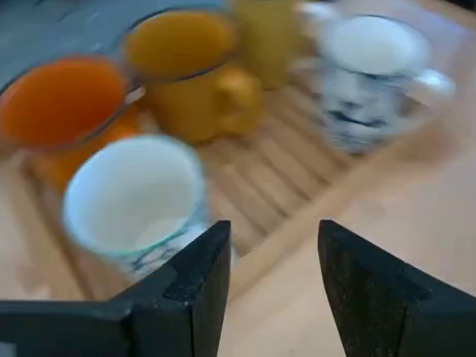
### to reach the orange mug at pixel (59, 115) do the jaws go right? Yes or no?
no

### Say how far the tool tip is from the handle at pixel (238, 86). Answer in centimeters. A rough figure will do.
20 centimeters

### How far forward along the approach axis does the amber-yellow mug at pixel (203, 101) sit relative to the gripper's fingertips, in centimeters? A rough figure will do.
21 centimeters

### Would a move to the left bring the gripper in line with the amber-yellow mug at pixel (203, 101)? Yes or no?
yes

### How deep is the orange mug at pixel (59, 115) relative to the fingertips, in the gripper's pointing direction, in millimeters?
203 millimeters

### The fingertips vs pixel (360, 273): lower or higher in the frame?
higher

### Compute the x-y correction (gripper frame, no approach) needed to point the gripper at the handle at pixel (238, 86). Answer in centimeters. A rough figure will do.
left 1 centimeter, then up 3 centimeters

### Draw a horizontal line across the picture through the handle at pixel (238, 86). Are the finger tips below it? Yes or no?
yes

